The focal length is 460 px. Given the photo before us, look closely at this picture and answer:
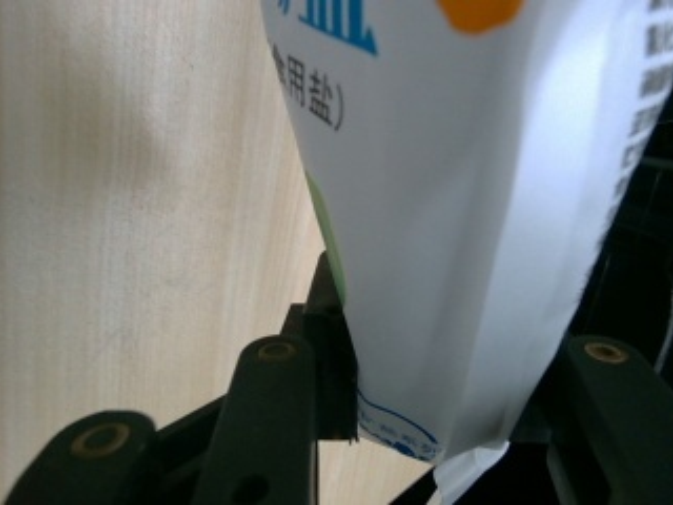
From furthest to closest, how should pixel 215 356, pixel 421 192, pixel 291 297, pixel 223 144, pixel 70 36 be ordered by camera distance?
pixel 291 297
pixel 215 356
pixel 223 144
pixel 70 36
pixel 421 192

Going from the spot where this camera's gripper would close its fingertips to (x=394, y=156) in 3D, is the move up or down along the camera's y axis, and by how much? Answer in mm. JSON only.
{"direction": "up", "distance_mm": 20}

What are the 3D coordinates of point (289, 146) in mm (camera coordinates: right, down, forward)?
(-21, -49, 214)

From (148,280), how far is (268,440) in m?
0.145

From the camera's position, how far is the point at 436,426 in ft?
0.247

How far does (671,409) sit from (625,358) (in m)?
0.011

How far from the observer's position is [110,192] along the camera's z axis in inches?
6.54

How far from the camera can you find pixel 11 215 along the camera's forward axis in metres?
0.148

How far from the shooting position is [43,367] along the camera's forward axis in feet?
0.551

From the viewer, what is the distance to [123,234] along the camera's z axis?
174mm

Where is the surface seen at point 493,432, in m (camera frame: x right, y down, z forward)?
(0.027, 0.031, 0.075)

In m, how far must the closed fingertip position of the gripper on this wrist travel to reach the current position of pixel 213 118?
0.117

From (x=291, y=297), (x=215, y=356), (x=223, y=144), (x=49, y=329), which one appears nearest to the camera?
(x=49, y=329)

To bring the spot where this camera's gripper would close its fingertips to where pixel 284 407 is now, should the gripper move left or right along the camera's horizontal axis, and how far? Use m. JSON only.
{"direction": "left", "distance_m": 0.025}

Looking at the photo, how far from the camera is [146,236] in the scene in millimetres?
180

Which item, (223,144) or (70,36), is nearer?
(70,36)

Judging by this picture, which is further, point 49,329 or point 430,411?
point 49,329

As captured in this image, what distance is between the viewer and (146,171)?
173 mm

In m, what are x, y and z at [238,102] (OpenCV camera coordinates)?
(-0.039, -0.062, 0.190)

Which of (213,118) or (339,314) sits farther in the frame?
(213,118)

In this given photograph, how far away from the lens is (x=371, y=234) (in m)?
0.061

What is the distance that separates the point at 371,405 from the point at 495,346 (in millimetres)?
30

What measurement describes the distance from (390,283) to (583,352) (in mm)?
34

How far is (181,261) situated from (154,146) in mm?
48

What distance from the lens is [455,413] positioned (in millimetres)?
71

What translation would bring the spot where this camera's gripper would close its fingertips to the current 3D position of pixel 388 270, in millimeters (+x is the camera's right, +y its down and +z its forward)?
(-11, -6, -49)

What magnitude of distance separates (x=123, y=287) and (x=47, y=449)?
0.130m
